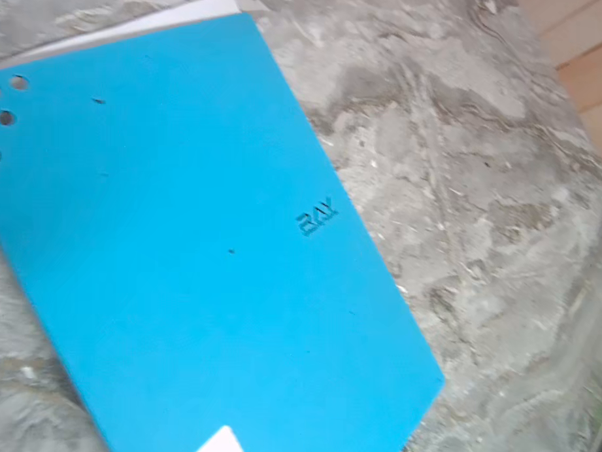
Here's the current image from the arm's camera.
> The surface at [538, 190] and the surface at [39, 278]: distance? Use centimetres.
52.0 cm
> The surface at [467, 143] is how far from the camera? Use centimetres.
48.6 cm
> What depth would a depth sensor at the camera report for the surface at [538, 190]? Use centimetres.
54.6 cm
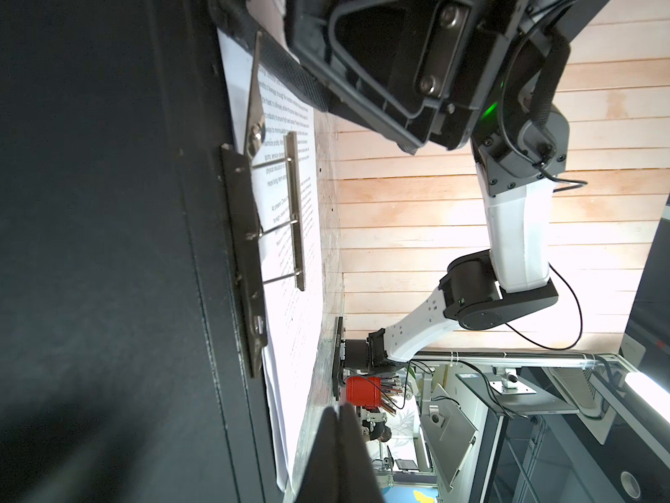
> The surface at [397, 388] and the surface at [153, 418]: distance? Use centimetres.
100.2 cm
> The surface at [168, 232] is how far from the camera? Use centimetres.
7.7 cm
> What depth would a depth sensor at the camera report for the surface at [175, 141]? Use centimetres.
8.1 cm
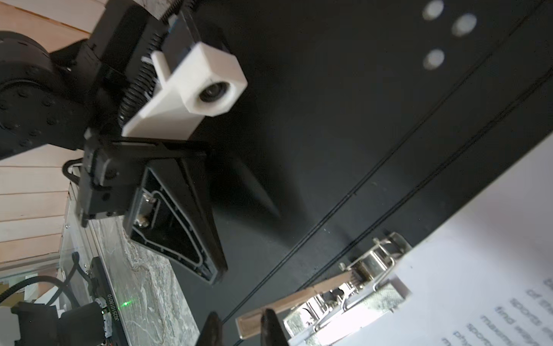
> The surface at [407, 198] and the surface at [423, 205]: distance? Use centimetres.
0.7 cm
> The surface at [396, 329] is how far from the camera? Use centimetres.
14.0 cm
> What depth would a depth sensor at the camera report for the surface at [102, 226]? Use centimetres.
40.3 cm
